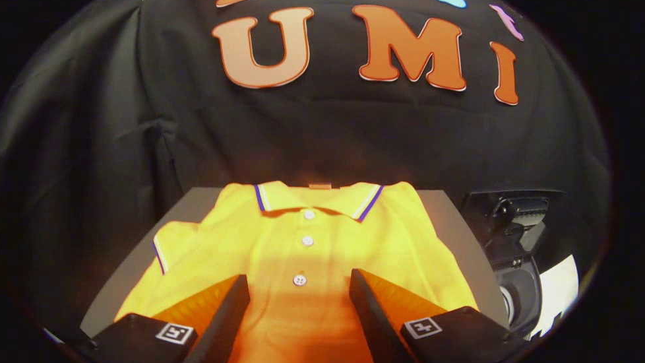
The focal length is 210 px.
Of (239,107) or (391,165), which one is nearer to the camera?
(239,107)

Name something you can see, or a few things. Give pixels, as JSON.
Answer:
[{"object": "yellow polo shirt", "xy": [306, 259]}, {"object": "washing machine", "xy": [520, 278]}, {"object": "grey table", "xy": [186, 212]}]

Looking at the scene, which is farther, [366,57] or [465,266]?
[366,57]

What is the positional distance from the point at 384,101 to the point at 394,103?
0.031 meters

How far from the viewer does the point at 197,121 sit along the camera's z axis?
0.636 metres

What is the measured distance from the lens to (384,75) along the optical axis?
1.792ft

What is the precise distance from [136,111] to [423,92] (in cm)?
94.4

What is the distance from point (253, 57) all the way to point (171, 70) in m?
0.310

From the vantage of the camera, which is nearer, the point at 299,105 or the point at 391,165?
the point at 299,105

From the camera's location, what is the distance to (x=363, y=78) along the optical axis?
0.558m

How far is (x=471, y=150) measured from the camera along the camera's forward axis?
0.655 metres

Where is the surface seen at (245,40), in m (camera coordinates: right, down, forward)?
(-0.222, -0.516, 0.488)

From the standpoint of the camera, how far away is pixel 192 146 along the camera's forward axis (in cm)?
67.2

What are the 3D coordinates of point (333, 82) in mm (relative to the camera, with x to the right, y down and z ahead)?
(40, -339, 569)

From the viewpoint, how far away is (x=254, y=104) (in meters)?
0.615

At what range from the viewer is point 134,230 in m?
0.510

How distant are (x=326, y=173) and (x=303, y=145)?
14.0 cm

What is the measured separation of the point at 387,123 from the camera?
630 mm
